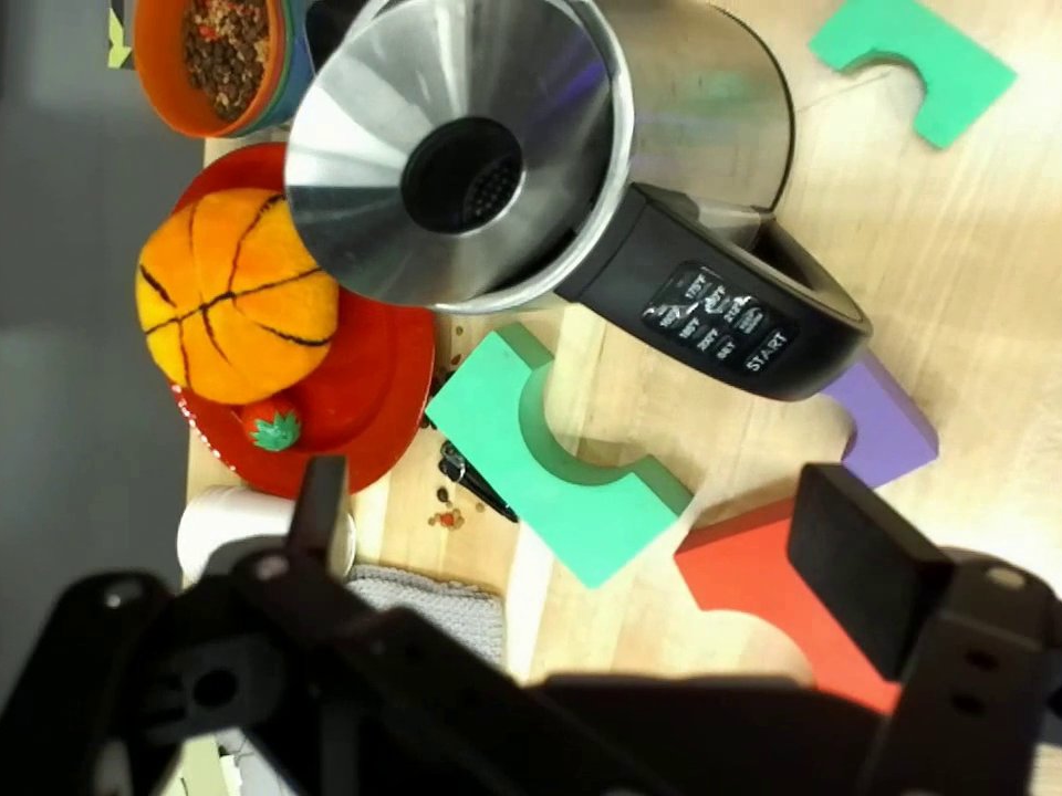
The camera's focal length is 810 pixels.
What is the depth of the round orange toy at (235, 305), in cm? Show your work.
Physical span ≈ 13.3 cm
Endpoints: (177, 212), (287, 388)
Span in pixels = √((287 − 177)² + (388 − 212)²) = 208 px
Depth = focal length × physical span / span in pixels = 810 × 13.3 / 208 = 51.8 cm
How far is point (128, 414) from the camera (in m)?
2.188
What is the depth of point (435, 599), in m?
0.582
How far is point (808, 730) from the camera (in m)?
0.088
